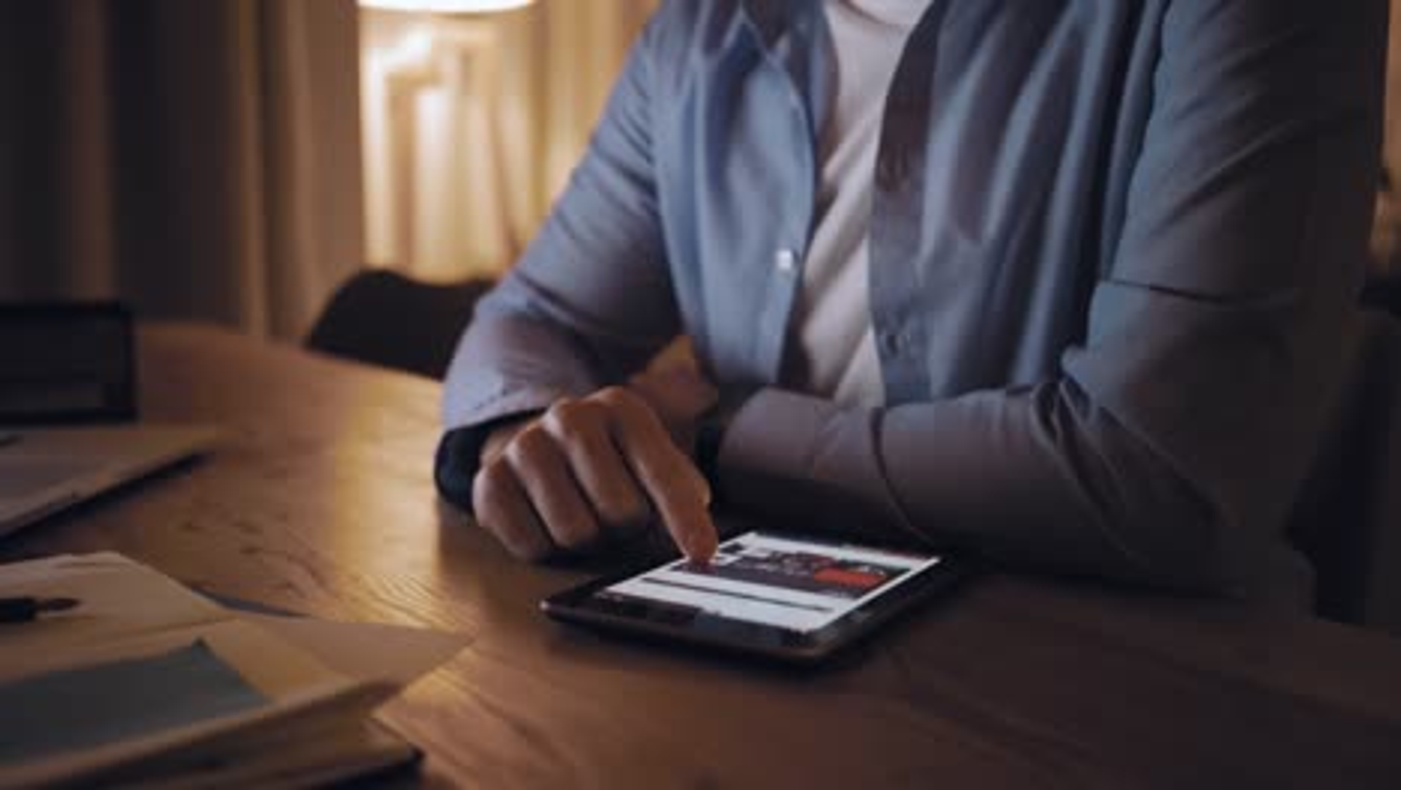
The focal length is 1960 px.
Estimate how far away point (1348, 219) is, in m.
1.05
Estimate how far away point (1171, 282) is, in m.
1.03
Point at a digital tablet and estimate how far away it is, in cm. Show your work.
Location: (761, 596)
Opposite edges: (546, 611), (959, 576)
Size in the image = sqrt((959 - 546)**2 + (611 - 576)**2) = 414 px
Physical size ~ 18.6 cm
Distance from the camera = focal length * physical size / size in the image = 1960 * 18.6 / 414 = 88.1 cm
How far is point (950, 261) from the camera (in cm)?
122.4
